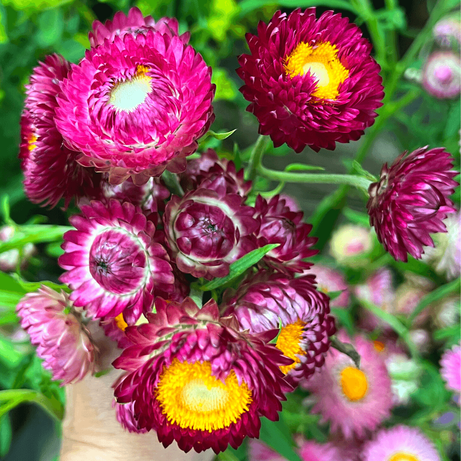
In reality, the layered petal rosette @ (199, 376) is 5 cm wide.
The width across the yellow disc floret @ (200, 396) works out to 3 cm.
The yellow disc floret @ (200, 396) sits 22 cm from the camera.
